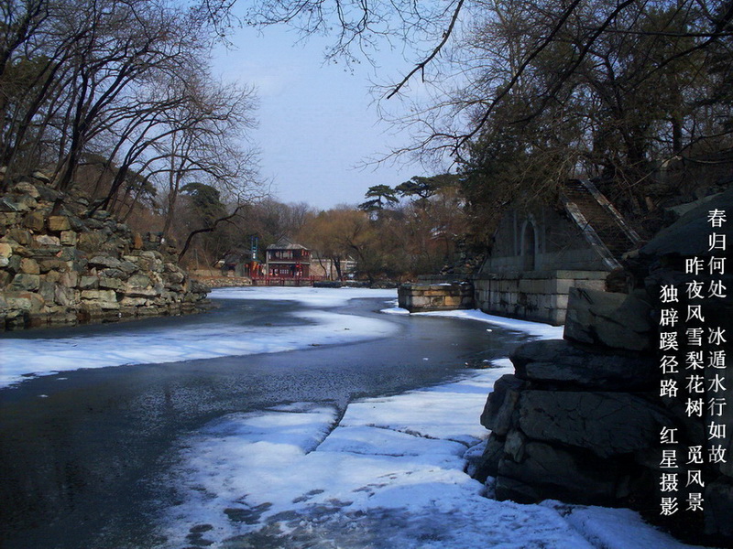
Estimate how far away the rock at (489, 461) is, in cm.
379.9
